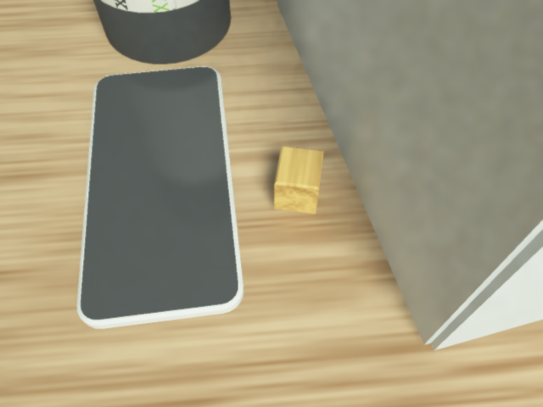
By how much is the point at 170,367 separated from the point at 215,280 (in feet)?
0.14

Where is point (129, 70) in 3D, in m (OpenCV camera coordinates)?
(-0.092, -0.086, 0.319)

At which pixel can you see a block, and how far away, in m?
[298, 179], 0.243 m

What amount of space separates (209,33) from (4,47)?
5.51 inches

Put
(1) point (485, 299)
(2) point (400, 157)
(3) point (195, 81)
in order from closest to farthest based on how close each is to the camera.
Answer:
1. (1) point (485, 299)
2. (2) point (400, 157)
3. (3) point (195, 81)

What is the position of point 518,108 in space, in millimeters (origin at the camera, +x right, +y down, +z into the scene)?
(63, -24, 126)

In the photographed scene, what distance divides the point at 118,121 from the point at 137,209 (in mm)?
62

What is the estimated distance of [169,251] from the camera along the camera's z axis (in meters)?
0.24

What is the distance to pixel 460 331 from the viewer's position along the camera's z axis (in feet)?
0.67

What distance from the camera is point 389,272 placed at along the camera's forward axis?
24.5 cm

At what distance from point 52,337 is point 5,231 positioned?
0.07 m

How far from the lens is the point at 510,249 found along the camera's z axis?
0.14 metres

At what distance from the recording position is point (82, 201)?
267mm

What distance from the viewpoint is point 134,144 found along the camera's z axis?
27.7cm

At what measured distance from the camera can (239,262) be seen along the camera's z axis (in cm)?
24.0

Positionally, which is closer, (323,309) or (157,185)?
(323,309)

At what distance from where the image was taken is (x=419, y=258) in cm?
20.9

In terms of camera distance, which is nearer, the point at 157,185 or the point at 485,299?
the point at 485,299
